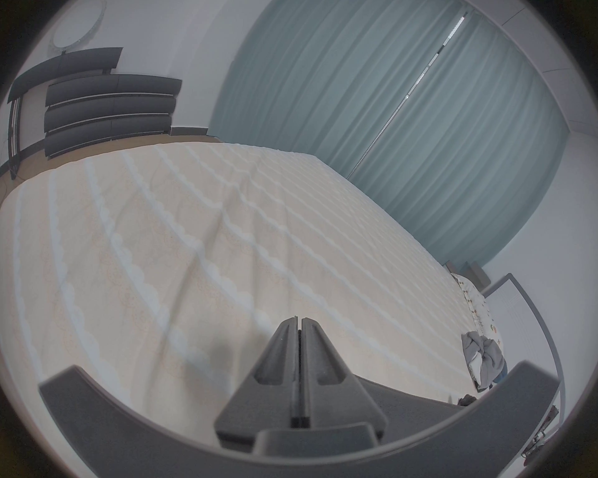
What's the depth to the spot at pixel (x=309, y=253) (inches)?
~11.2 inches
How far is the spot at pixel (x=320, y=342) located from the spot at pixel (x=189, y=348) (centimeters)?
~12.3 centimeters
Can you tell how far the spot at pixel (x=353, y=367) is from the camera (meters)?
~0.169 meters
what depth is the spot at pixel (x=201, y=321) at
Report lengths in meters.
~0.131 meters
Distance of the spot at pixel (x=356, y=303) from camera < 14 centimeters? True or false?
false
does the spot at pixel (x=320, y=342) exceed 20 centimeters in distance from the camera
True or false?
false
